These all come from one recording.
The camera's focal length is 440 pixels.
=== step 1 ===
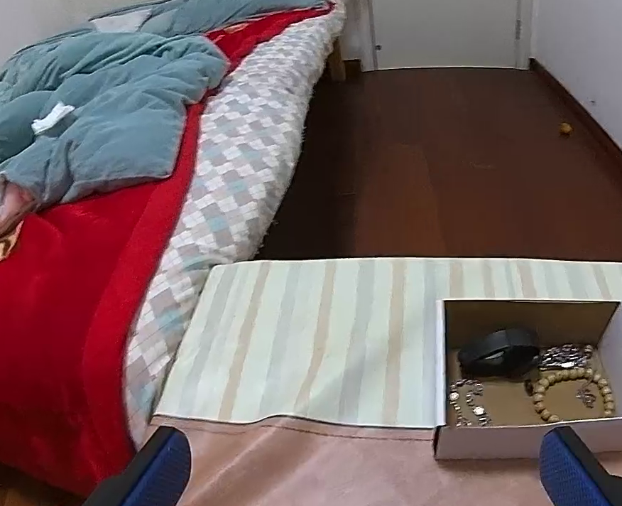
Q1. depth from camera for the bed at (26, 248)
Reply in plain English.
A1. The distance between the lens and the bed at (26, 248) is 587 mm.

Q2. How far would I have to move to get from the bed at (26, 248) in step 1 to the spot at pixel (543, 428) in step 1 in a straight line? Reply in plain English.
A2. The real-world distance between the bed at (26, 248) in step 1 and the spot at pixel (543, 428) in step 1 is approximately 715 mm.

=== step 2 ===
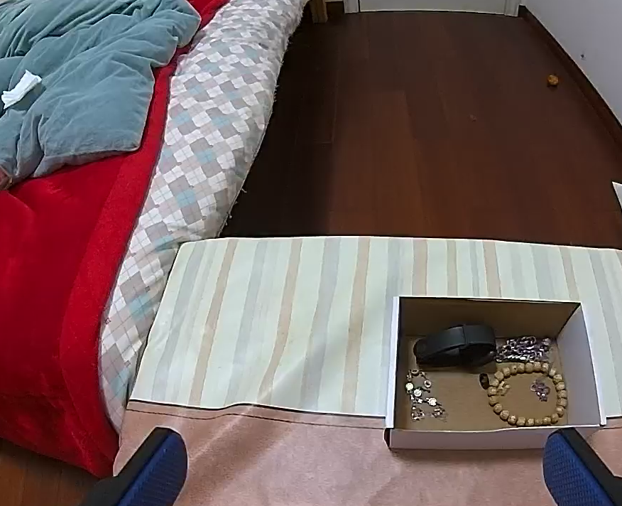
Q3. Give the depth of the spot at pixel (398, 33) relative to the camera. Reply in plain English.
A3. In camera coordinates, the spot at pixel (398, 33) has a depth of 1885 mm.

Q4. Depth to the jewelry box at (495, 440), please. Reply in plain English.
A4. The estimated depth of the jewelry box at (495, 440) from the camera is 311 mm.

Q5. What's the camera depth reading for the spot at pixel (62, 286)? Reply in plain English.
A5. The camera sees the spot at pixel (62, 286) at a depth of 459 mm.

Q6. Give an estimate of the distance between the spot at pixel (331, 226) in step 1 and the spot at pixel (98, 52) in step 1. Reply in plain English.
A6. The spot at pixel (331, 226) in step 1 and the spot at pixel (98, 52) in step 1 are 831 mm apart.

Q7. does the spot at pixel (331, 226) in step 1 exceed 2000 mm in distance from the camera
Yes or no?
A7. No.

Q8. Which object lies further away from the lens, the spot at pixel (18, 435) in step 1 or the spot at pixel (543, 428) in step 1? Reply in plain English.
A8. Seen from the camera, of the spot at pixel (18, 435) in step 1 and the spot at pixel (543, 428) in step 1 the further one is the spot at pixel (18, 435) in step 1.

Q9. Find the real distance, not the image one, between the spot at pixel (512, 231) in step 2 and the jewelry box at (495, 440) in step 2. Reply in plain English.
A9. The distance separating the spot at pixel (512, 231) in step 2 and the jewelry box at (495, 440) in step 2 is roughly 866 mm.

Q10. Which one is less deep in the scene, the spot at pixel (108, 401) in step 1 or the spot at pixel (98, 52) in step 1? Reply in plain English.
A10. For the spot at pixel (108, 401) in step 1 versus the spot at pixel (98, 52) in step 1, closer to the camera is the spot at pixel (108, 401) in step 1.

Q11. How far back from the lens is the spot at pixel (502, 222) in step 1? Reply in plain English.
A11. Looking through the camera, the spot at pixel (502, 222) in step 1 is about 1202 mm away.

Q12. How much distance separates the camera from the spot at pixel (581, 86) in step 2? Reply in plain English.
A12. The range from the camera to the spot at pixel (581, 86) in step 2 is 1426 mm.

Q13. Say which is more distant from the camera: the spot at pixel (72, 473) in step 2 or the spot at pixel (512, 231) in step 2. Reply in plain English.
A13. When the spot at pixel (72, 473) in step 2 and the spot at pixel (512, 231) in step 2 are compared by camera distance, the farther is the spot at pixel (512, 231) in step 2.

